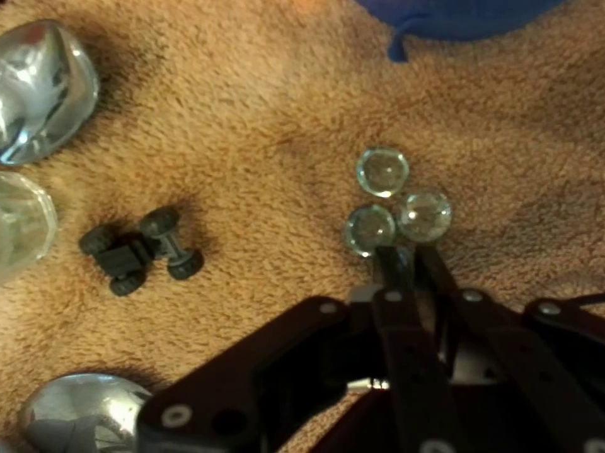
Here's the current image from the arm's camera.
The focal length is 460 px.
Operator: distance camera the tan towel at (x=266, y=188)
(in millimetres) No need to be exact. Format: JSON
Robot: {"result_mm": 171}
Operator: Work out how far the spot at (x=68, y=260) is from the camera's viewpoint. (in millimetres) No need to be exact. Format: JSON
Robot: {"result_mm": 175}
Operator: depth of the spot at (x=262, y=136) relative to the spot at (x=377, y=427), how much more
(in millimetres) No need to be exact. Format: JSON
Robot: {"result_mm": 81}
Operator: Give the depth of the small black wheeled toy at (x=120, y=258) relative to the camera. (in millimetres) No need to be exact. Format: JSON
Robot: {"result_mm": 167}
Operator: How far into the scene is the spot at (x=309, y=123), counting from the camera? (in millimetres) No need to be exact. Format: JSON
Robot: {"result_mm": 165}
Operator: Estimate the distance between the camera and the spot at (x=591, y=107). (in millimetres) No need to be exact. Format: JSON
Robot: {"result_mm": 163}
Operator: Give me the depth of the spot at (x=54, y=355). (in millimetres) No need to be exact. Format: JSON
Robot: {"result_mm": 185}
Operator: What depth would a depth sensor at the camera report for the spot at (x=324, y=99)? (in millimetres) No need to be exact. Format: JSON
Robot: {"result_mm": 163}
